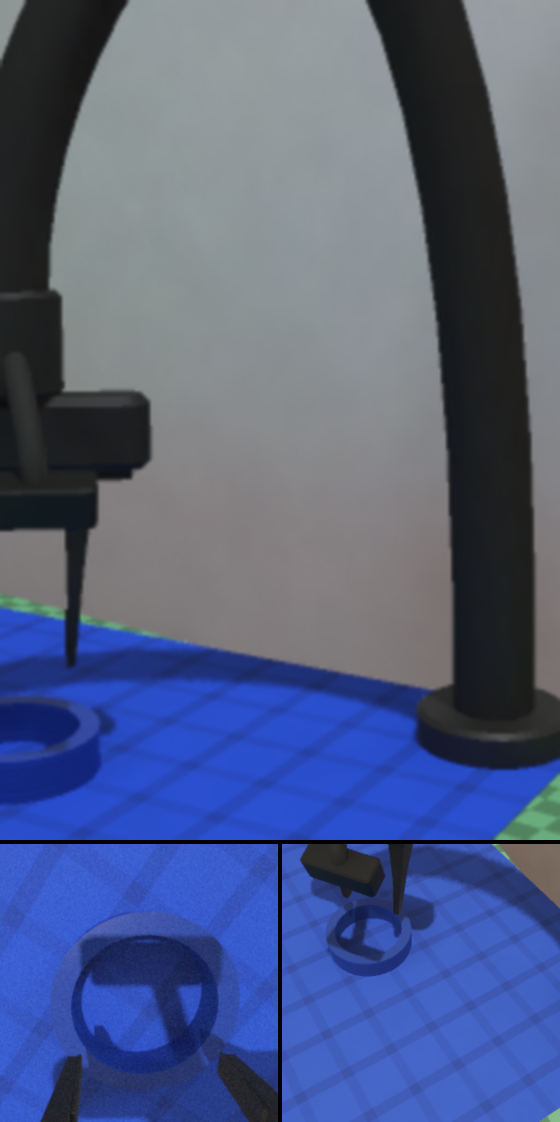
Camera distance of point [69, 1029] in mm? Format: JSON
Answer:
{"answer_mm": 136}
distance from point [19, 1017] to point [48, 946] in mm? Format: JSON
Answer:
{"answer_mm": 48}
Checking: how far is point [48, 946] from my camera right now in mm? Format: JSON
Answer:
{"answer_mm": 146}
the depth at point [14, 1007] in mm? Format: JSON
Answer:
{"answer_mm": 152}
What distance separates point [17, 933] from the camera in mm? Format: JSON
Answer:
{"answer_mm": 141}
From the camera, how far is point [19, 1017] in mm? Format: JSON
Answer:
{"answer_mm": 154}
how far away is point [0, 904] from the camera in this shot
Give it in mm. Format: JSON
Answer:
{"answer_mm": 136}
